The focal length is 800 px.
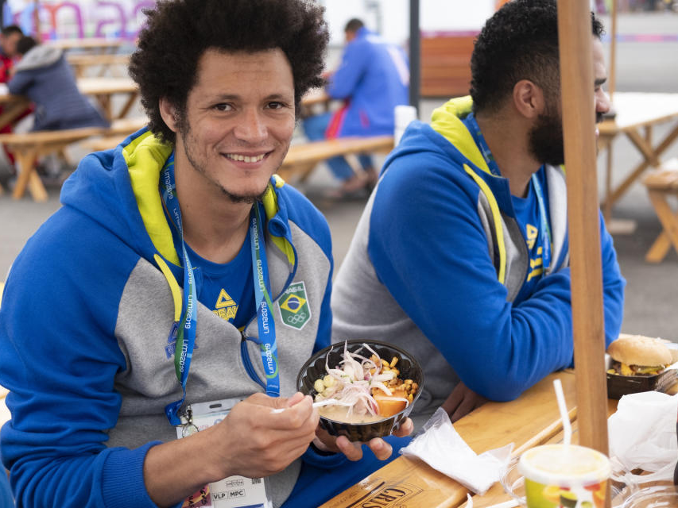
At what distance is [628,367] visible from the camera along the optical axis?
6.42 feet

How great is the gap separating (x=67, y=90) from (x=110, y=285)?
6.84 meters

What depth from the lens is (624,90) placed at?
1347 centimetres

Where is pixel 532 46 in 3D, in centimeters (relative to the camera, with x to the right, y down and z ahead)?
(53, -57, 221)

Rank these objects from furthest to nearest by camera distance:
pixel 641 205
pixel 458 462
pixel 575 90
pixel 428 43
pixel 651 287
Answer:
pixel 428 43 > pixel 641 205 > pixel 651 287 > pixel 458 462 > pixel 575 90

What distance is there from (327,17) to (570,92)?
1093 millimetres

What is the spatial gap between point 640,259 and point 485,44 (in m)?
3.95

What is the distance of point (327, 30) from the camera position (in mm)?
1892

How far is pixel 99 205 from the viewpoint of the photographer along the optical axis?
1.62 meters

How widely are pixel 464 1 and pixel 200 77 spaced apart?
521 inches

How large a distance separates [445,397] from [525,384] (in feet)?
1.24

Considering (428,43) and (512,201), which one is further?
(428,43)

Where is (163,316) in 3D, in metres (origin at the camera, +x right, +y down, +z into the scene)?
(-0.36, 0.13, 1.64)

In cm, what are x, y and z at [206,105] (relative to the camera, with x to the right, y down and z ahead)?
(-28, -31, 167)

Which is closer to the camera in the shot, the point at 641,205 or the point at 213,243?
the point at 213,243

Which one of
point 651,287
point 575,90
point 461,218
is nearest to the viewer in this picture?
point 575,90

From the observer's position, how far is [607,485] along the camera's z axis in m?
1.12

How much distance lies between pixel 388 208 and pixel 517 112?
1.56 ft

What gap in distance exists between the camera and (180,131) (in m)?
1.74

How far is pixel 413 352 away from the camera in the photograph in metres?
2.31

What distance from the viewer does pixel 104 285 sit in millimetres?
1565

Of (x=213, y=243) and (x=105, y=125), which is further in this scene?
(x=105, y=125)

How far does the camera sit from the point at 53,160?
866 centimetres
